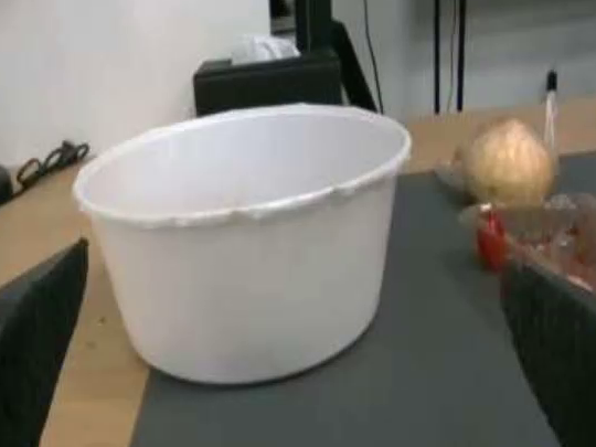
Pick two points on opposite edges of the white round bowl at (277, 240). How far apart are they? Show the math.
Physical span: about 17.9 cm
Endpoints: (107, 273), (391, 219)
Span in pixels = sqrt((391 - 107)^2 + (273 - 219)^2) = 289 px
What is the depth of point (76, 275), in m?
0.123
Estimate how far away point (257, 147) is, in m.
0.477
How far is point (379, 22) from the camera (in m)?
2.891
